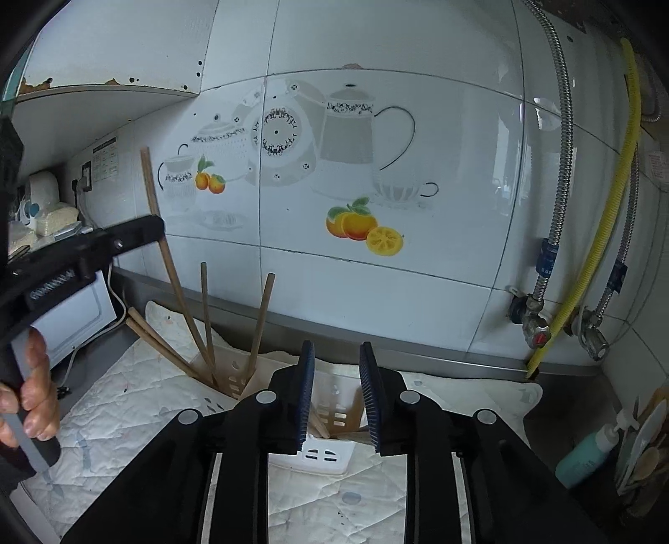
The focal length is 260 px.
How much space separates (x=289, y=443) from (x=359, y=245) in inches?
10.92

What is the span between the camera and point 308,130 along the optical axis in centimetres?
27.5

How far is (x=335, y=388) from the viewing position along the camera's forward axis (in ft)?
0.870

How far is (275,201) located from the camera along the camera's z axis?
1.075 feet

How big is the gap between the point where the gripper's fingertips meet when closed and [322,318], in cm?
25.8

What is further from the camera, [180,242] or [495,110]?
[180,242]

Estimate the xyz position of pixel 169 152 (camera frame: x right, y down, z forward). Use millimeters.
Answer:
(-284, -229, 333)

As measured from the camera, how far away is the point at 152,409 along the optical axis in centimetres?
30.5

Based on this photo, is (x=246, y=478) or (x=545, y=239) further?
(x=545, y=239)

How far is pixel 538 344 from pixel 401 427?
27.3 centimetres

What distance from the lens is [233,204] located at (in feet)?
1.133

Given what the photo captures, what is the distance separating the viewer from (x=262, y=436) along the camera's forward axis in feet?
0.213

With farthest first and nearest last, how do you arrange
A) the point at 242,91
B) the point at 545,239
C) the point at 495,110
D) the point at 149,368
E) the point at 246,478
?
the point at 149,368
the point at 242,91
the point at 545,239
the point at 495,110
the point at 246,478

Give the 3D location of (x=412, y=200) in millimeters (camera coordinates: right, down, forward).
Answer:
(92, -99, 281)

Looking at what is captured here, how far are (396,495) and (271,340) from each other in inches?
11.85

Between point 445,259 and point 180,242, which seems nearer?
point 445,259

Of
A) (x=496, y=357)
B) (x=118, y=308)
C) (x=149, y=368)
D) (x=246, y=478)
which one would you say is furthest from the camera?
(x=118, y=308)

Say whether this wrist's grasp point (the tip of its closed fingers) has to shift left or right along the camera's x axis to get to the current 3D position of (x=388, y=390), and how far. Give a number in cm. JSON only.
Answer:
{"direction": "right", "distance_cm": 1.9}

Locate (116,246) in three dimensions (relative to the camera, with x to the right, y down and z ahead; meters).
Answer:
(-0.129, -0.023, 0.111)

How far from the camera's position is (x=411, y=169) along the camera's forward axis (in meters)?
0.265

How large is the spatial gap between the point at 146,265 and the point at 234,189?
324mm

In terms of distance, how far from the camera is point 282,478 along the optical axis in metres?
0.257

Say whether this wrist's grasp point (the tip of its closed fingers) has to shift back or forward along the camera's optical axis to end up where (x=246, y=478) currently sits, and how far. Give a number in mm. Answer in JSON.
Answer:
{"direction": "back", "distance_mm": 82}

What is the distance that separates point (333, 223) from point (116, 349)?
1.813 ft

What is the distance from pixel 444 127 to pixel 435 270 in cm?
17.6

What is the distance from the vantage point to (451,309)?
322 millimetres

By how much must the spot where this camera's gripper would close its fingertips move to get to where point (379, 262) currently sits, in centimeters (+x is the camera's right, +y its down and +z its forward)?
(5.7, -6.5, 19.6)
